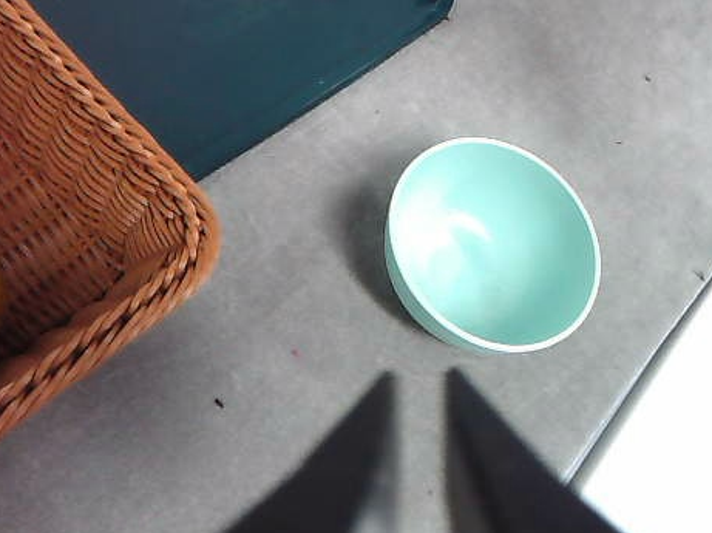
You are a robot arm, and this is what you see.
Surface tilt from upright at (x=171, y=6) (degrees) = 90
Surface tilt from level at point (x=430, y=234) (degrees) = 3
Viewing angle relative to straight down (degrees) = 26
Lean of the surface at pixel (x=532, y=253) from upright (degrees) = 32
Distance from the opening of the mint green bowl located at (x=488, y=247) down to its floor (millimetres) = 46
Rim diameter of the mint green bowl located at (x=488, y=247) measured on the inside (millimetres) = 115
